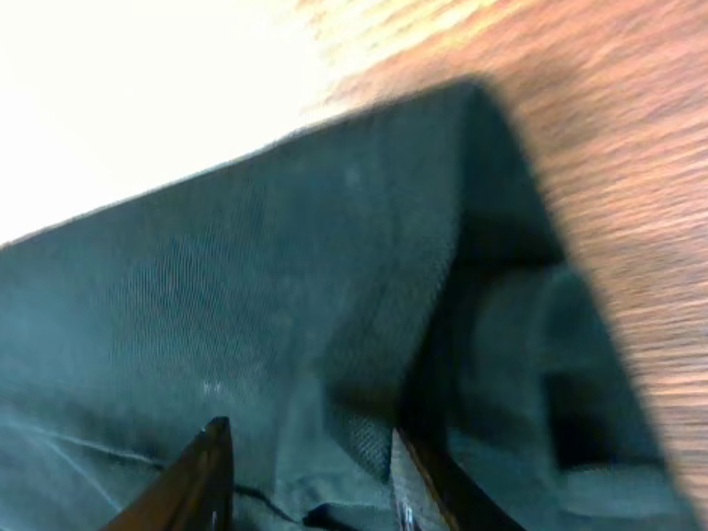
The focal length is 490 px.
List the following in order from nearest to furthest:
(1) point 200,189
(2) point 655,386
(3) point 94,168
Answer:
(2) point 655,386, (1) point 200,189, (3) point 94,168

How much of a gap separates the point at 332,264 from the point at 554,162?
5.3 cm

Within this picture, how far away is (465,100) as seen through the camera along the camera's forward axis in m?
0.10

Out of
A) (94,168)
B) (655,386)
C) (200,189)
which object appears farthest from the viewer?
(94,168)

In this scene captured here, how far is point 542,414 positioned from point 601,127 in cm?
6.0

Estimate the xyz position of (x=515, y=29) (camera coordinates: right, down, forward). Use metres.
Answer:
(0.032, -0.046, 0.098)

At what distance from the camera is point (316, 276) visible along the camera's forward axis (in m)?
0.12

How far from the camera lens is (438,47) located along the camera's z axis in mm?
104

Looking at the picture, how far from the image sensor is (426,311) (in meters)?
0.11

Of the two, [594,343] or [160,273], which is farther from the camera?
[160,273]

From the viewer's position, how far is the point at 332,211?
0.12 metres

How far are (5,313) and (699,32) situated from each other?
0.22 meters

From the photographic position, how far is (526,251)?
0.354 feet

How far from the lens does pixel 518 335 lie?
0.11 meters

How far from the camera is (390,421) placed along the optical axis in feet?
0.37

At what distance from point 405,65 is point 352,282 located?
50 millimetres

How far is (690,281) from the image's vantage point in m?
0.10

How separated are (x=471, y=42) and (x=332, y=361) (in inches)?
3.08

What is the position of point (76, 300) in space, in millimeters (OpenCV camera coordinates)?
(-93, 12, 158)

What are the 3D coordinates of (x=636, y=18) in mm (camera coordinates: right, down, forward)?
(50, -44, 90)

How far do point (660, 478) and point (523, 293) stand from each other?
0.05 metres

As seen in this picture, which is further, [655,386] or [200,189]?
[200,189]

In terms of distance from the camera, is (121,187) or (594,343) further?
(121,187)
